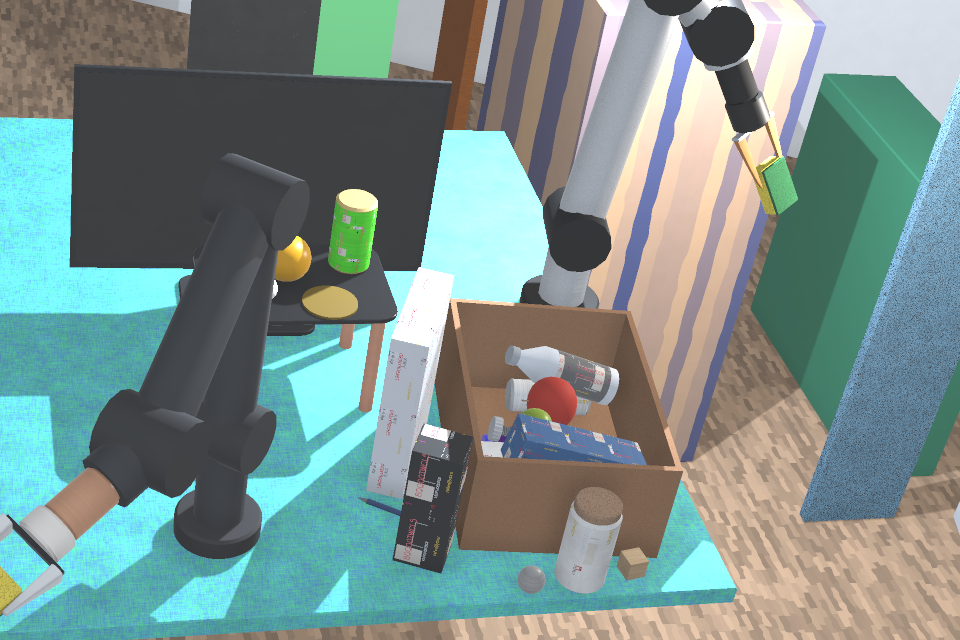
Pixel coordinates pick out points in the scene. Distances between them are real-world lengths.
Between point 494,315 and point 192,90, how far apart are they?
592 mm

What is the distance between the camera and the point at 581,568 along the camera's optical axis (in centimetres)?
227.4

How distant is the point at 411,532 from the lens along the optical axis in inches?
89.11

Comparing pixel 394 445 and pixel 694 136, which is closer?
pixel 394 445

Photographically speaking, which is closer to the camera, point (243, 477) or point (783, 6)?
point (243, 477)

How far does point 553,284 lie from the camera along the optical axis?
9.281 feet

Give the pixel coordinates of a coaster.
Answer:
[330,302]

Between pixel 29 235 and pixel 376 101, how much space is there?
0.704 meters

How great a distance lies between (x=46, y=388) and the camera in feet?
8.163

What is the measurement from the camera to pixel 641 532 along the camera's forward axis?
236.3cm

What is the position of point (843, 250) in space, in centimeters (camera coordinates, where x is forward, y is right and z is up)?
(424.8, 96.0, 18.4)

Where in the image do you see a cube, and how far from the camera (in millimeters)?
(632, 563), 2332 millimeters

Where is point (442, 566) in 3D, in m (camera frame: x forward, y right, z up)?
(2.285, -0.053, -0.350)

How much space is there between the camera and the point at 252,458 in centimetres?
217.2

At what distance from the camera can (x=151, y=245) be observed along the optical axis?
2.634 m

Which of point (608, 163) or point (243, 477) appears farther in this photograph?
point (608, 163)

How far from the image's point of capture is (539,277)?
291.8 centimetres

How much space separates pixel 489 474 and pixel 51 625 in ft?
2.043

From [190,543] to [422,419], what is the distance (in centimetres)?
41.5
